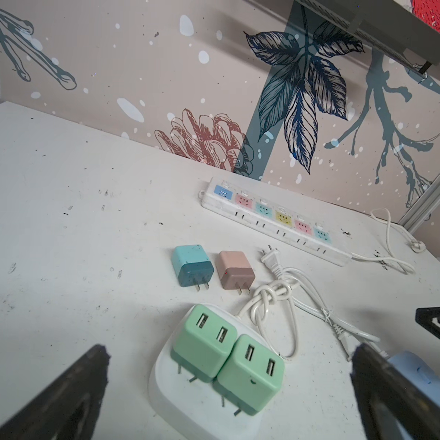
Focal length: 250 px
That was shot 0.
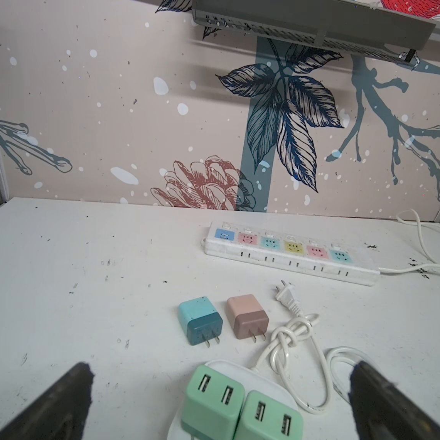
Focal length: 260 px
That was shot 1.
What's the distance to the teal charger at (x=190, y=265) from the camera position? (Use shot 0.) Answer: 301 mm.
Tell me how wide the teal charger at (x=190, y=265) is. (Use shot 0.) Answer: 46 mm.
